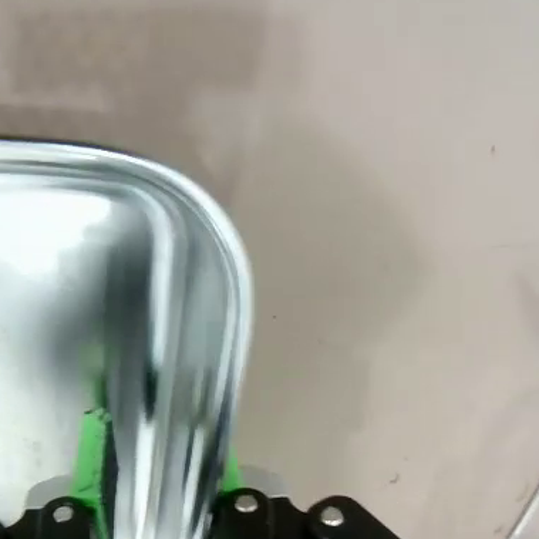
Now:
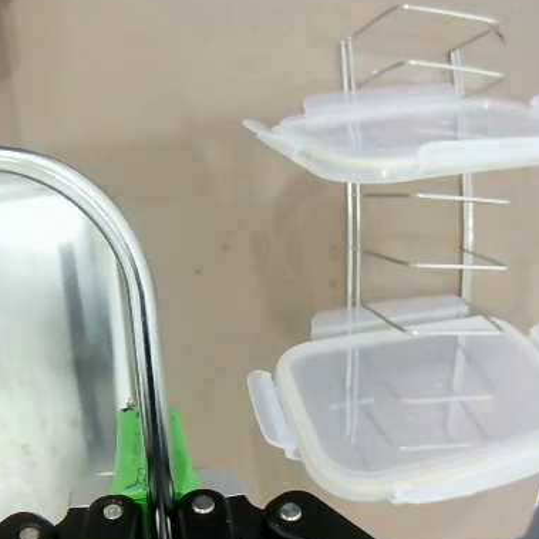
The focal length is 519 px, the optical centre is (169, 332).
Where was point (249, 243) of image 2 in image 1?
[431, 476]
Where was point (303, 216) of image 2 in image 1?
[518, 442]
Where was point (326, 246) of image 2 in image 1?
[521, 484]
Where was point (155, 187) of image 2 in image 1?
[319, 354]
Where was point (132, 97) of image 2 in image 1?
[337, 134]
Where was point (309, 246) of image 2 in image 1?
[503, 484]
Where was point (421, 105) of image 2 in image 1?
out of view
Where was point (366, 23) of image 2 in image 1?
out of view
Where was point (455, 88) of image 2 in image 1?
out of view
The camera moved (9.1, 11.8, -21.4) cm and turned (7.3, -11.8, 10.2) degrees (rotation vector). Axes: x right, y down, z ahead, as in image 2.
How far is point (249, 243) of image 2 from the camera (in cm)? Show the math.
In image 1: (431, 476)
Lens distortion: too large to triangulate
Depth ~ 36.2 cm
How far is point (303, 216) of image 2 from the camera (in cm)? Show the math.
In image 1: (518, 442)
Lens distortion: too large to triangulate
Depth ~ 35.2 cm
